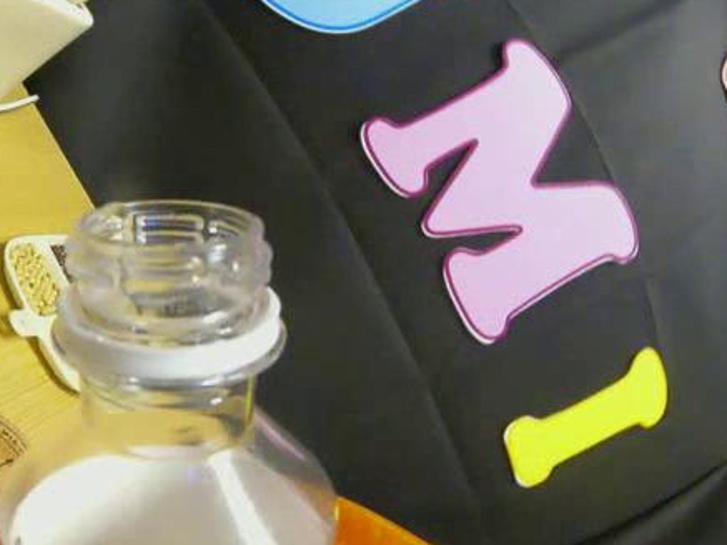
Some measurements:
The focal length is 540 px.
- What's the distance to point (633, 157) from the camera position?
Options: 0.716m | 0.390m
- 0.716m
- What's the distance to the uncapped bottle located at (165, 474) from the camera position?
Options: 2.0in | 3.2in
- 3.2in
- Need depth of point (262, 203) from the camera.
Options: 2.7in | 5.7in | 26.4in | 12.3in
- 26.4in
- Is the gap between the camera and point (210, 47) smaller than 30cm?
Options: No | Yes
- No
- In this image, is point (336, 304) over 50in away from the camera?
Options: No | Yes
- No
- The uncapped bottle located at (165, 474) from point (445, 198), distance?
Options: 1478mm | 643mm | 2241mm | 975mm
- 643mm
